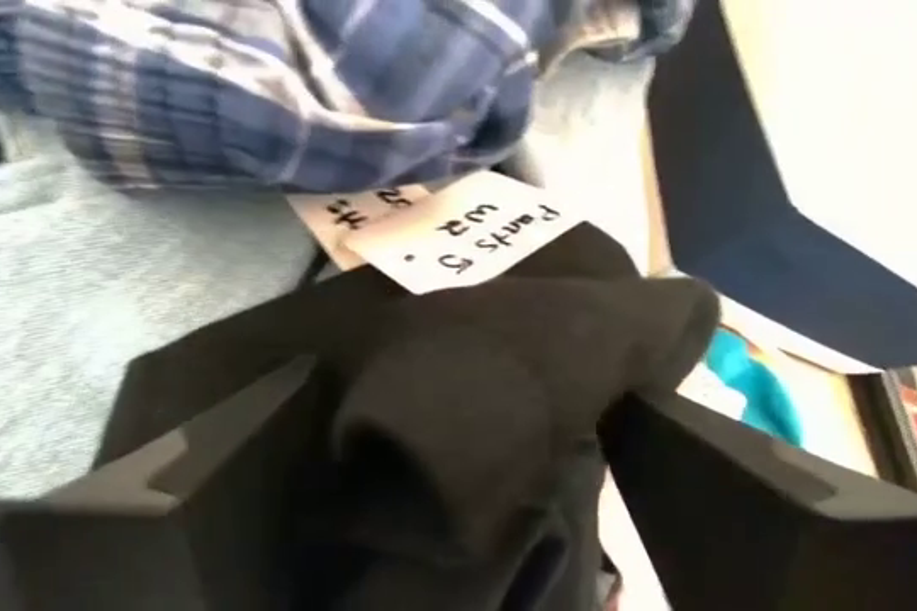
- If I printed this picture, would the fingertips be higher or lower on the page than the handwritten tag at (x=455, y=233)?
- lower
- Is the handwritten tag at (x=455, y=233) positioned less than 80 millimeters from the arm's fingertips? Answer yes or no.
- yes
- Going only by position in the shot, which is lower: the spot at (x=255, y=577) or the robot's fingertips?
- the spot at (x=255, y=577)
